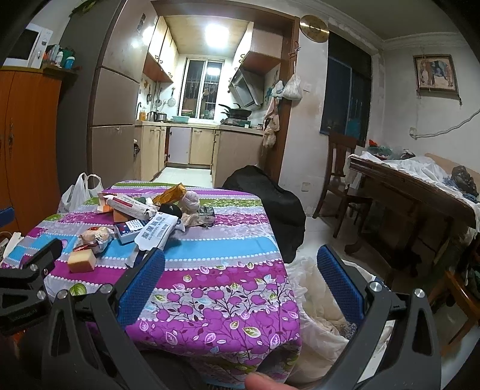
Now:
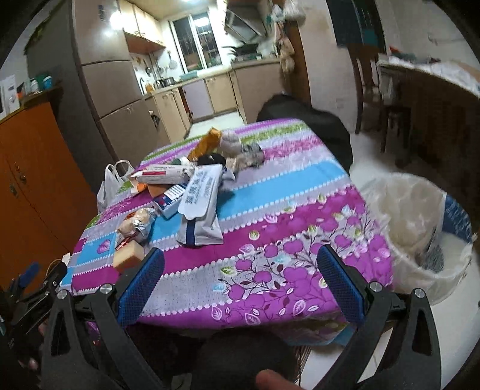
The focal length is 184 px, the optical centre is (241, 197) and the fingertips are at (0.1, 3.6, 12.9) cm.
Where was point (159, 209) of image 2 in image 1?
[117, 233]
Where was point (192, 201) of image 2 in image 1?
[147, 237]
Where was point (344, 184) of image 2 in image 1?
[273, 258]
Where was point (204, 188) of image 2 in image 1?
[159, 230]
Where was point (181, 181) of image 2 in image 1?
[141, 218]
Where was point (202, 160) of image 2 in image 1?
[164, 208]
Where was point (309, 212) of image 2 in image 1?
[236, 273]
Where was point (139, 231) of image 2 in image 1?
[98, 244]
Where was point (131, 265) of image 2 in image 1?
[83, 268]
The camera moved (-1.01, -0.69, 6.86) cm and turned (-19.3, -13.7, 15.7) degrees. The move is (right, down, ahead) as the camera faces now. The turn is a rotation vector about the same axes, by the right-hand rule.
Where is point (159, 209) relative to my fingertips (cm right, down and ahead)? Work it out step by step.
Match in image 1: (117, 233)
Lens distortion: too large to triangulate
Depth by eye ~ 30.9 cm
Right of the camera ~ -15.0 cm
Down from the camera ~ 2.1 cm
Offset = (right, down, depth) - fingertips = (-15.0, 2.1, 30.9) - (0.1, 3.6, 12.9) = (-15.1, -1.5, 18.0) cm
Between the fingers? no
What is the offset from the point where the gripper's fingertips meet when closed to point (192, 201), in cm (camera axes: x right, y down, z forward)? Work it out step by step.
Match in image 1: (147, 237)
Lens distortion: too large to triangulate
Depth by eye ~ 24.9 cm
Right of the camera ~ -6.9 cm
Down from the camera ~ 0.5 cm
Offset = (right, down, depth) - fingertips = (-6.9, 0.5, 24.9) - (0.1, 3.6, 12.9) = (-7.0, -3.1, 12.0) cm
Between the fingers? no
